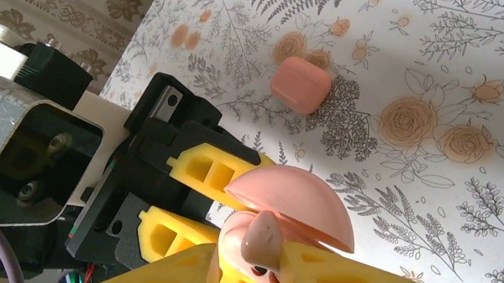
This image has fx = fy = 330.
Q: Out of reach or not: with a 10 cm straight-line reach from the fingertips, is the salmon rounded-rectangle block at (301,84) out of reach? Return a boolean.
A: true
Q: How does the case at (243,238) compare with the salmon rounded-rectangle block at (301,84) in distance from the camera? Answer farther or closer.
A: closer
Q: The direction from the case at (243,238) to the salmon rounded-rectangle block at (301,84) in the image: down or up?
A: up
